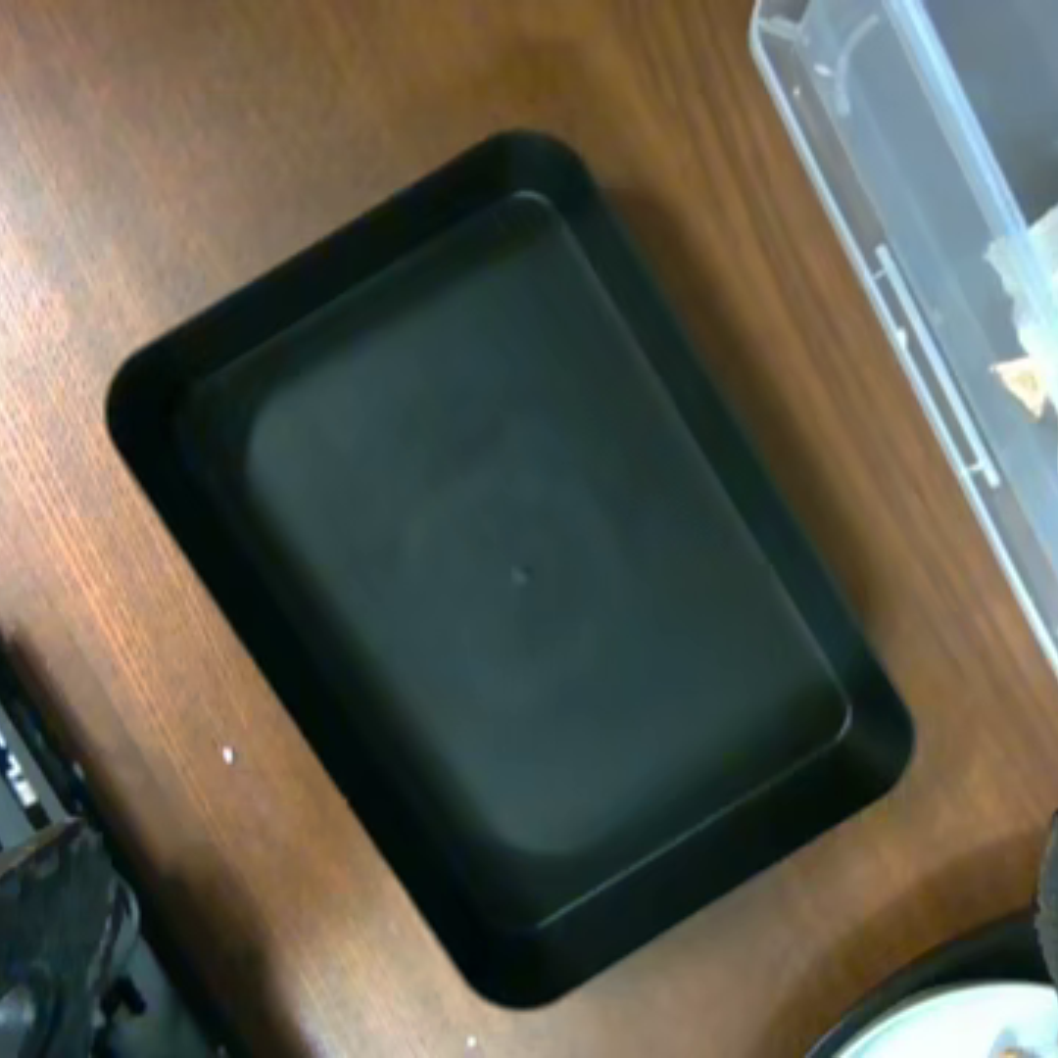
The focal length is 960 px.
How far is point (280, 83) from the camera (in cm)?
35.1
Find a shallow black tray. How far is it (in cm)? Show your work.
Location: (427, 439)
Opposite edges: (314, 248), (715, 894)
Size in pixels = √((715 - 314)² + (894 - 248)²) = 760 px
True size ≈ 28.4 cm
Depth = focal length × true size / size in pixels = 960 × 28.4 / 760 = 35.9 cm
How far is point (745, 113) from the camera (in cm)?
36.5
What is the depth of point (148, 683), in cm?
36.0
